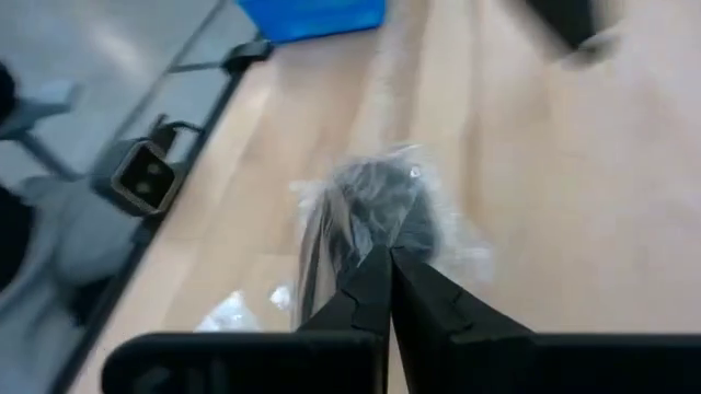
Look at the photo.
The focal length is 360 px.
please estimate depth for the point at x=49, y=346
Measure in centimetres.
Depth: 50.1 cm.

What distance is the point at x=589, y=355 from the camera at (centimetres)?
The point at x=589, y=355 sits about 3.5 cm away.

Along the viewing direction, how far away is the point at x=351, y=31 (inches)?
14.3 in, roughly.

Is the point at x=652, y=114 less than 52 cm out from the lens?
yes

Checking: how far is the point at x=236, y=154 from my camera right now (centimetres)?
Approximately 30.0 cm.

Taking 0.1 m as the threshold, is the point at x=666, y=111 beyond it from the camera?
yes

